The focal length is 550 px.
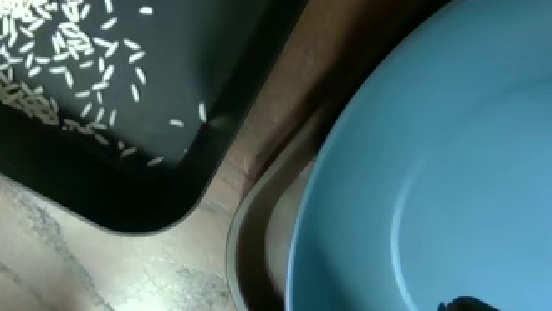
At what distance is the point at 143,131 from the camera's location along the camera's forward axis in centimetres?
20.0

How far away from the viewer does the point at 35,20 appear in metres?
0.188

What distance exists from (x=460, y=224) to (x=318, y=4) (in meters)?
0.095

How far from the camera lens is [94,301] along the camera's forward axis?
21.7 cm

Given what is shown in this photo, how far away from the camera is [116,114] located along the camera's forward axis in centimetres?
19.8

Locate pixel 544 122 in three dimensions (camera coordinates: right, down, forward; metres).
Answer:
(0.090, -0.011, 0.204)

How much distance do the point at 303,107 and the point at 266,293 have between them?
0.074 m

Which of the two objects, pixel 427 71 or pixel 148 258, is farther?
pixel 148 258

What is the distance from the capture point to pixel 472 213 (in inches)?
8.29

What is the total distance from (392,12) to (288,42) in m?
0.037

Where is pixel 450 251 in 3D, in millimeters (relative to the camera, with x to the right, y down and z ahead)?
(62, 35, 214)

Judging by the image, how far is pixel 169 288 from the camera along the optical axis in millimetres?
217

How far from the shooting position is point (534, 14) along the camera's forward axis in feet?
0.597

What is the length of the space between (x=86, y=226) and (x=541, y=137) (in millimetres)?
169

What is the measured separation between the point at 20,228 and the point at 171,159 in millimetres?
70

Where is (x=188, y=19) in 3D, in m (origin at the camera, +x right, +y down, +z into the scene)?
(-0.032, -0.049, 0.191)

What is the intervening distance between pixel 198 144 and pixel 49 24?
0.233 ft

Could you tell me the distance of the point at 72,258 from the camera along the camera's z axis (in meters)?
0.212

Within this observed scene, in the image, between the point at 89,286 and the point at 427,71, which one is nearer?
the point at 427,71

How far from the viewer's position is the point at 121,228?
170 mm

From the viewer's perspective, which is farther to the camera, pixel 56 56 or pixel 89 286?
pixel 89 286
